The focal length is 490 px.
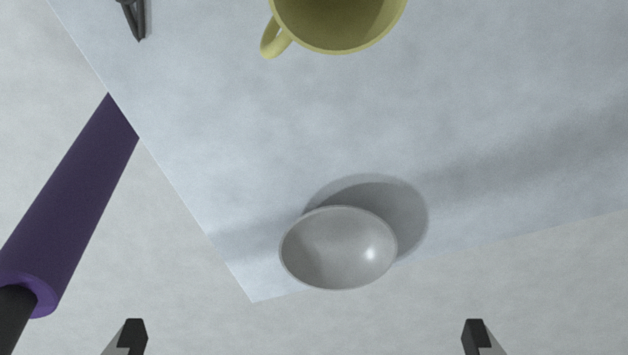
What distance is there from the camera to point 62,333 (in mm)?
1680

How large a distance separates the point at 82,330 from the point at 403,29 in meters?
1.650

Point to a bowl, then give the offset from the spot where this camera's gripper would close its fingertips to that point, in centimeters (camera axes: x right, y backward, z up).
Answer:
[338,248], offset (3.1, -42.8, -3.8)

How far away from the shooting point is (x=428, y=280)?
1.551 meters

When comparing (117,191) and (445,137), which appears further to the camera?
(117,191)

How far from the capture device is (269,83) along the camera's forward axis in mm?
447

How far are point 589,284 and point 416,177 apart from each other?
136.1 cm

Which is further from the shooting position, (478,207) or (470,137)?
(478,207)

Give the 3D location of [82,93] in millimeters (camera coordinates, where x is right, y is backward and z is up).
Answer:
(-535, -1136, 194)

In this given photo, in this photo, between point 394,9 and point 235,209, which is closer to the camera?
point 394,9

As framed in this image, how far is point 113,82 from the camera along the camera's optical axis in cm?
44.3

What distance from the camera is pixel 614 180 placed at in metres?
0.523

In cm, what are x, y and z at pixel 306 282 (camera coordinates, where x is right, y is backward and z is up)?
(-0.9, -56.6, -12.2)

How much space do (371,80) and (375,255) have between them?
214 millimetres

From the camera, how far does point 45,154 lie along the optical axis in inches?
48.62

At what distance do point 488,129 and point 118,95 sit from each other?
0.352 m

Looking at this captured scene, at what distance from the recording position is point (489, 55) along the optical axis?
1.427 feet

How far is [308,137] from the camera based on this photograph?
0.482 metres
